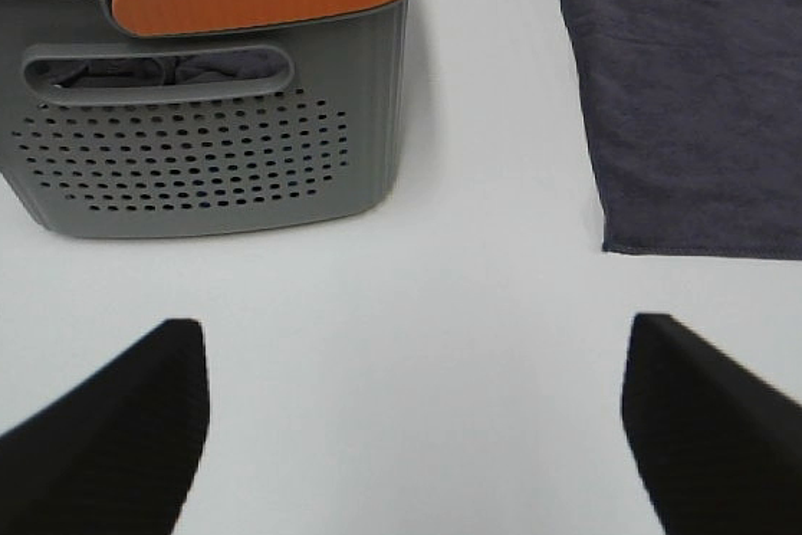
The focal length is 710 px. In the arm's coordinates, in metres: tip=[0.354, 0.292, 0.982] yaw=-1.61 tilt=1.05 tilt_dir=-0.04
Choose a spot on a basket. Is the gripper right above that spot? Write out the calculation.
Basket: at (217, 111)
Going straight down, the gripper lands: below the image
Gap right in the image: about -0.095 m
Gap up in the image: about 0.200 m
Image right, in the arm's axes = (cos(yaw), sin(yaw)) = (cos(-1.61), sin(-1.61)) = (-0.039, -0.999)
Image up, in the arm's axes = (-sin(yaw), cos(yaw)) = (0.999, -0.039)
Move = gap right * image right + gap up * image up = -0.095 * (-0.039, -0.999) + 0.200 * (0.999, -0.039) = (0.204, 0.087) m
New position = tip + move = (0.354, 0.292) + (0.204, 0.087) = (0.558, 0.379) m
Distance to move = sqrt(0.204^2 + 0.087^2) = 0.222 m
Lined up (within 0.02 m)? 0.222 >= 0.02, so no
